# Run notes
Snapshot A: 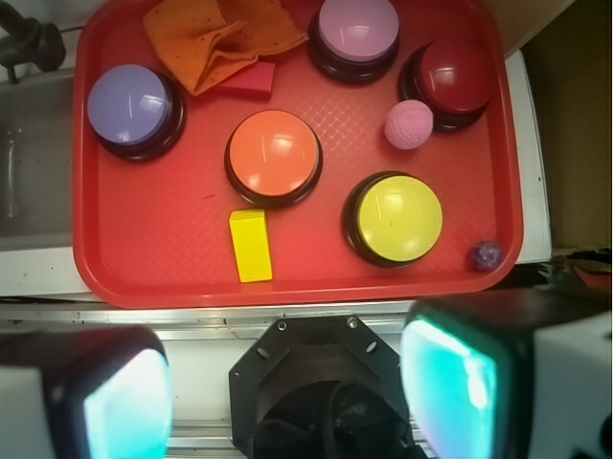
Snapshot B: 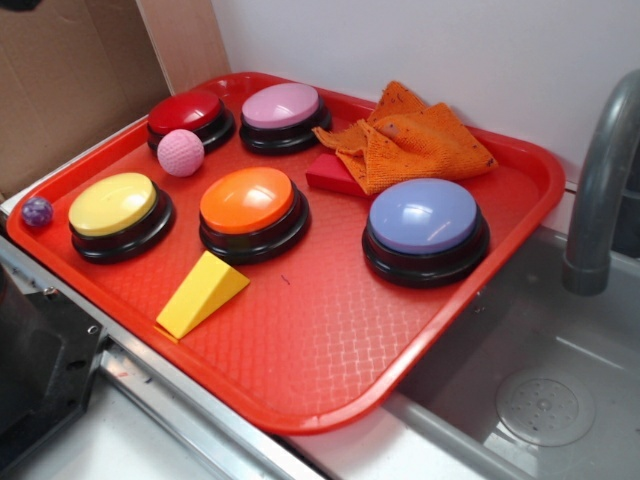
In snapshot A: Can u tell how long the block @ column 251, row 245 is 63 millimetres.
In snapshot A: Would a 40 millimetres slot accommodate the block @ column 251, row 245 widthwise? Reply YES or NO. YES.
